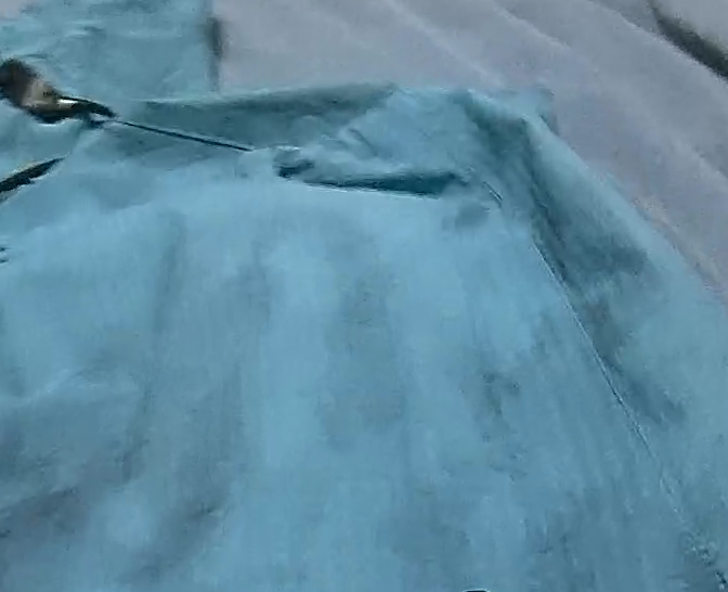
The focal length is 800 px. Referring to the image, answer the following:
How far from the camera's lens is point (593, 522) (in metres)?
0.196

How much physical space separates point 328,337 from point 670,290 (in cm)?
11.1

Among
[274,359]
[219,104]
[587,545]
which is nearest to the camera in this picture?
[587,545]

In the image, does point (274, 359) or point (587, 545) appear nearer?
point (587, 545)

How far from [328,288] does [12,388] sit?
0.381 feet

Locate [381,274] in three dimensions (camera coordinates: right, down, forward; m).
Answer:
(0.006, -0.007, 0.283)

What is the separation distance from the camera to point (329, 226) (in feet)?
1.004

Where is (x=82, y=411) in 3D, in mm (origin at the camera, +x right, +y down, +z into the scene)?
(-91, 37, 250)

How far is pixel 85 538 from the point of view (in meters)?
0.213

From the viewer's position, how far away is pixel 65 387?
0.258 meters

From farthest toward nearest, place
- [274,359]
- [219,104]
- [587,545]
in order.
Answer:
1. [219,104]
2. [274,359]
3. [587,545]

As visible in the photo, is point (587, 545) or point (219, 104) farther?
point (219, 104)

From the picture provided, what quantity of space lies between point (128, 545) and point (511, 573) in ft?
0.346

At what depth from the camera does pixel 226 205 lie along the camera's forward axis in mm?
322

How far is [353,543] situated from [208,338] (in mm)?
96

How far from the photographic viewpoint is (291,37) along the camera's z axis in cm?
49.7

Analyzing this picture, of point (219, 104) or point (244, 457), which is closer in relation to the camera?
point (244, 457)

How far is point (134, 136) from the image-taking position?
1.248ft

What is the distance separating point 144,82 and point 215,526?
1.045 feet

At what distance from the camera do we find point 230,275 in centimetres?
29.2

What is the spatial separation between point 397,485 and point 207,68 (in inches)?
12.83

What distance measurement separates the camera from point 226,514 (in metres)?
0.216

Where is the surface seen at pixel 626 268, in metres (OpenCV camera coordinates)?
(0.085, -0.011, 0.250)
